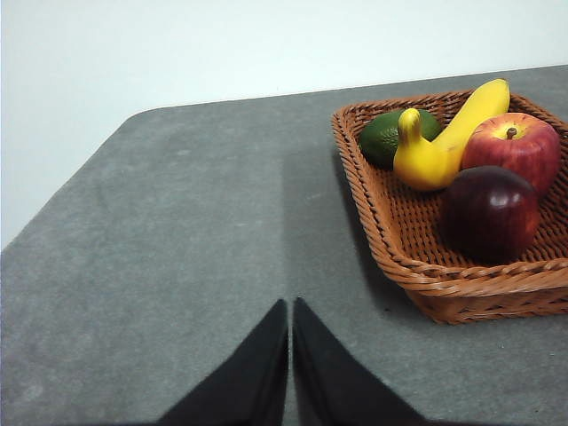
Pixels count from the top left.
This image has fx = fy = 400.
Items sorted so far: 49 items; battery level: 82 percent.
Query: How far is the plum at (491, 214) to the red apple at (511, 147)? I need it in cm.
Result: about 7 centimeters
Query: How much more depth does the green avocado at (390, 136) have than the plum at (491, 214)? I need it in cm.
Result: about 13 centimeters
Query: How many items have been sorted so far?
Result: So far, 49 items have been sorted.
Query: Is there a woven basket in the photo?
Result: Yes, there is a woven basket in the photo.
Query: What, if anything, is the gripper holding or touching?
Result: Nothing.
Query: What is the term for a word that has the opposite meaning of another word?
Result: An antonym.
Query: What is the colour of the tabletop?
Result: The tabletop is grey.
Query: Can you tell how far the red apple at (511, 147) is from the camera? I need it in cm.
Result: about 30 centimeters
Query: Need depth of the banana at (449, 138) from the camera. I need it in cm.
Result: about 36 centimeters
